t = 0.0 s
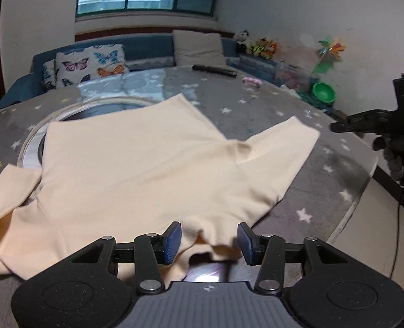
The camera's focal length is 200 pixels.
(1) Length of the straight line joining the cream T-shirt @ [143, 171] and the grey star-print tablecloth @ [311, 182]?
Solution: 24.3 cm
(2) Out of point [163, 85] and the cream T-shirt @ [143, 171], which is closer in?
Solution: the cream T-shirt @ [143, 171]
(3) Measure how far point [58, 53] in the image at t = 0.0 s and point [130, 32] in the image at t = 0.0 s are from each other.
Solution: 89.9 cm
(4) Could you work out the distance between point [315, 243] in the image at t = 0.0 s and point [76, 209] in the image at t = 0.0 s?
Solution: 21.6 cm
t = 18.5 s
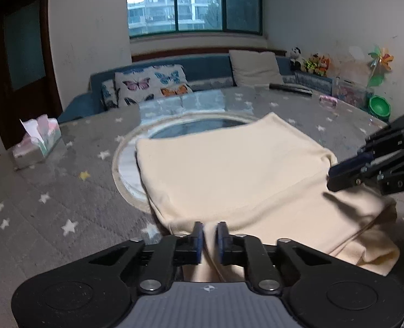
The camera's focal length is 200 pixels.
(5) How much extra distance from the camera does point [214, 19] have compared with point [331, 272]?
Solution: 234.1 cm
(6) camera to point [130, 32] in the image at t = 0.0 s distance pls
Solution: 178.8 cm
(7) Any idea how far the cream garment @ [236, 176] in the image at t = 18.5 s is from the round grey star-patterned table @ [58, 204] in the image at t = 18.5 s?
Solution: 25.1 cm
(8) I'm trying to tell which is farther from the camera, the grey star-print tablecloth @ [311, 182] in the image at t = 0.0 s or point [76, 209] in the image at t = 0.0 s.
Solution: the grey star-print tablecloth @ [311, 182] in the image at t = 0.0 s
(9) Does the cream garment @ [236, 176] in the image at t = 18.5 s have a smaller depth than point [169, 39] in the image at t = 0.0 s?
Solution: yes
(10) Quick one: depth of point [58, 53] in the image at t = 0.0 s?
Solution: 116.3 cm
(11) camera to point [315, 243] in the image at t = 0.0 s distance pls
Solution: 8.3 cm
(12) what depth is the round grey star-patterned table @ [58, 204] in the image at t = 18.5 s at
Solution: 22.8 cm
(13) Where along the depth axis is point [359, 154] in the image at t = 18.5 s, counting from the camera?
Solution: 18.1 cm
